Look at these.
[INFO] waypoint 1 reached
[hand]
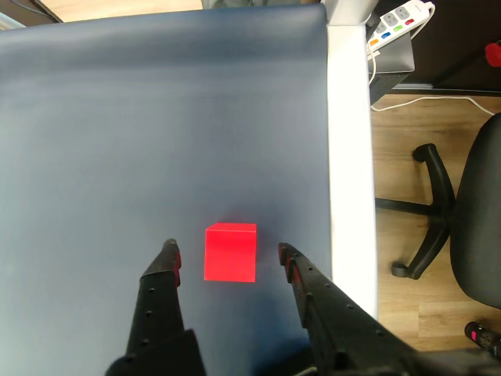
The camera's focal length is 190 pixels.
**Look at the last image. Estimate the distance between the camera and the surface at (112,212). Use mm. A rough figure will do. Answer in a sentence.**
I'd estimate 188 millimeters.

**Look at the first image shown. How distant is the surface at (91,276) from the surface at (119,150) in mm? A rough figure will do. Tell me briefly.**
approx 124 millimeters

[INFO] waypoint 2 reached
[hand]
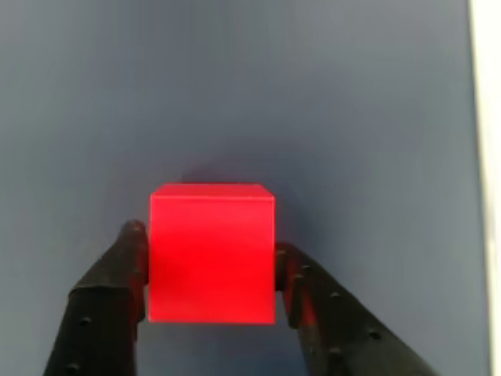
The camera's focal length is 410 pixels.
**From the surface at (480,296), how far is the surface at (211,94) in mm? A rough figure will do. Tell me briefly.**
Roughly 123 millimeters.

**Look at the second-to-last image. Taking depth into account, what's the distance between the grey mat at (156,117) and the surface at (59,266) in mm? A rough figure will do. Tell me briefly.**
roughly 176 millimeters

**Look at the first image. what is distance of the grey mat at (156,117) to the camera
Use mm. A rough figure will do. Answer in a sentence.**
The camera is 189 millimeters from the grey mat at (156,117).

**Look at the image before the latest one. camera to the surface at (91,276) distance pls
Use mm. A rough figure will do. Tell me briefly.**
Close to 186 millimeters.

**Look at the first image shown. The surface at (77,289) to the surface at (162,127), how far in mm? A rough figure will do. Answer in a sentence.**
I get 178 millimeters.

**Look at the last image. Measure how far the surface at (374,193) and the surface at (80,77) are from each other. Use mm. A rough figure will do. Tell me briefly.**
About 128 millimeters.

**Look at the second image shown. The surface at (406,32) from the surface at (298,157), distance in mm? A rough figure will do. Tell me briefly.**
Best guess: 64 millimeters.

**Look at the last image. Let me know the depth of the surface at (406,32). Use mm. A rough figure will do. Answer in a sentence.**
It's about 160 millimeters away.

